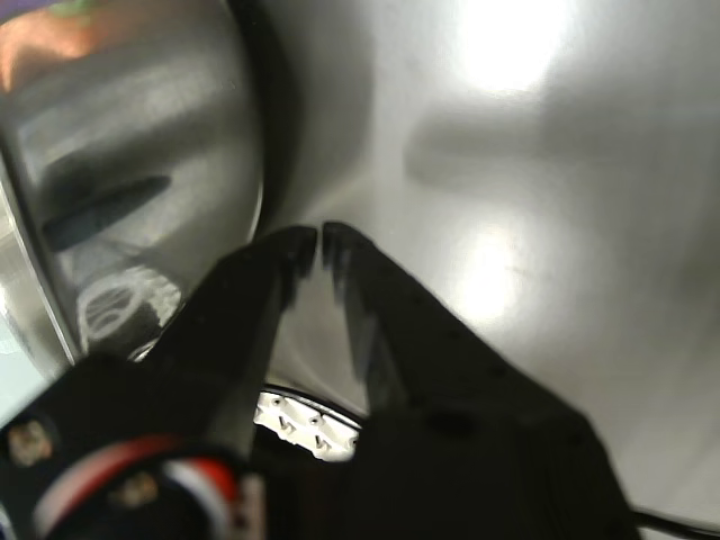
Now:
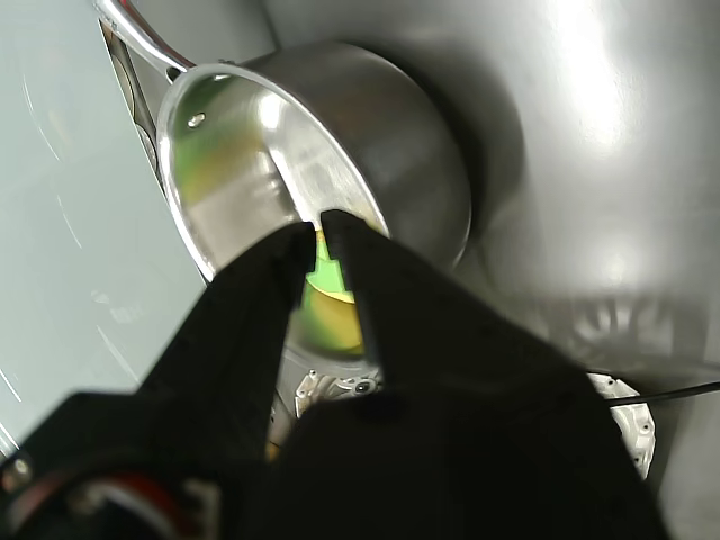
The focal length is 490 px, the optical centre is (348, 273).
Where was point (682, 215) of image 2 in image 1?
[640, 301]
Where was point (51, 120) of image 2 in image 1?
out of view
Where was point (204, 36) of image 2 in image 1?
out of view
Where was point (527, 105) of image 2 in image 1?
[392, 33]
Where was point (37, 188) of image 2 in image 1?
out of view
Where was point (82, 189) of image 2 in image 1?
out of view
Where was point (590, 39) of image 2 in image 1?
out of view
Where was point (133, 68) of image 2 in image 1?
out of view
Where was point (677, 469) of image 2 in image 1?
out of view
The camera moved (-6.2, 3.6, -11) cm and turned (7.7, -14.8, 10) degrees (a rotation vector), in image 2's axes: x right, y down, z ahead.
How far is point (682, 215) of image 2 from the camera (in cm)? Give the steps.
Same point in image 1: (640, 301)
Lens distortion: too large to triangulate
Estimated depth ~ 20.4 cm
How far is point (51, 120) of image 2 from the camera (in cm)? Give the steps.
Same point in image 1: out of view, so can't triangulate
Estimated depth ~ 45.2 cm
